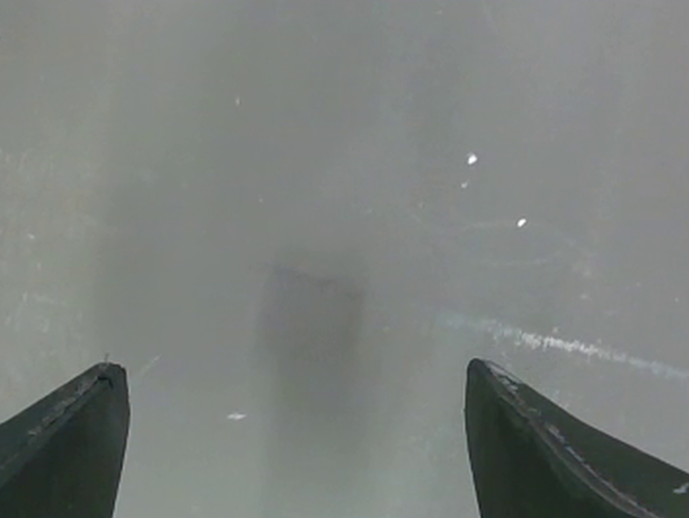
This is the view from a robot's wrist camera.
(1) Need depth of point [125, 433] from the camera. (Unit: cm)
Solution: 14.7 centimeters
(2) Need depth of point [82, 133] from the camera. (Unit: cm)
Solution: 19.7 centimeters
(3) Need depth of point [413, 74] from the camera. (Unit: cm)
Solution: 20.1 centimeters
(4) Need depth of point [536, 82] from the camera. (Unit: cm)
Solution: 20.3 centimeters
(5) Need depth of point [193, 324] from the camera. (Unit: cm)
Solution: 20.2 centimeters
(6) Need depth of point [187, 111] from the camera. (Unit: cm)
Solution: 19.8 centimeters
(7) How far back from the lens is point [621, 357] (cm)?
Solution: 21.0 centimeters
